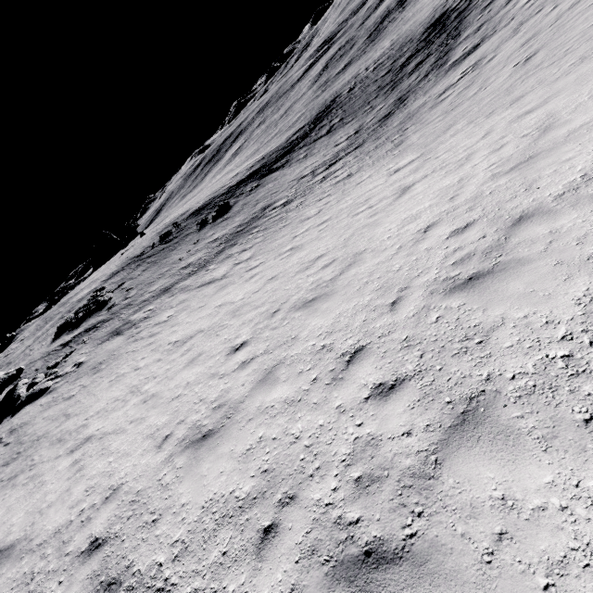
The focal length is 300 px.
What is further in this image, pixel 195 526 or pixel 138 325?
pixel 138 325

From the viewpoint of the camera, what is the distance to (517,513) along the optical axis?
8.13 ft

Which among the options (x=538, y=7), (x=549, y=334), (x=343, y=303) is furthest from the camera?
(x=538, y=7)

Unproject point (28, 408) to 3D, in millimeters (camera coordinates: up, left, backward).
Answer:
(-5572, 13387, -14797)

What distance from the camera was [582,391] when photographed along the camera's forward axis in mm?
2863

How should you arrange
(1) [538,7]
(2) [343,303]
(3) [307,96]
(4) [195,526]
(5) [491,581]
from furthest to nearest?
(3) [307,96], (1) [538,7], (2) [343,303], (4) [195,526], (5) [491,581]

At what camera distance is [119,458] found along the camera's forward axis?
7238 mm

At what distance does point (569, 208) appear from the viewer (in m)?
4.90

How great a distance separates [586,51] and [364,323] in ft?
42.0

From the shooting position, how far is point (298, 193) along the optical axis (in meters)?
23.2

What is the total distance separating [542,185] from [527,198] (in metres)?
0.42

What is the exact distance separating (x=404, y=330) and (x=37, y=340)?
1374 inches

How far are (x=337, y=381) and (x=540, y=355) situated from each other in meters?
2.76

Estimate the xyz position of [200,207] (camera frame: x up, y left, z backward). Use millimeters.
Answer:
(11563, 12402, -38344)

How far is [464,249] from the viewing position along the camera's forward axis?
19.1 feet

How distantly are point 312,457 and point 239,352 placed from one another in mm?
4481

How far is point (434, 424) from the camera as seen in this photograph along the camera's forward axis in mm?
3484

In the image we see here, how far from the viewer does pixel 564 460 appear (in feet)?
8.38

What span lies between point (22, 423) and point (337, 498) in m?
16.6

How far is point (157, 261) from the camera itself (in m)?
28.8

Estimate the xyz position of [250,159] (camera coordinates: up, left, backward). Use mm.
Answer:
(21520, 7222, -46688)

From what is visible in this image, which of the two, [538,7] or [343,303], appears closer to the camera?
[343,303]

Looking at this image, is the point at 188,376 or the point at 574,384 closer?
the point at 574,384
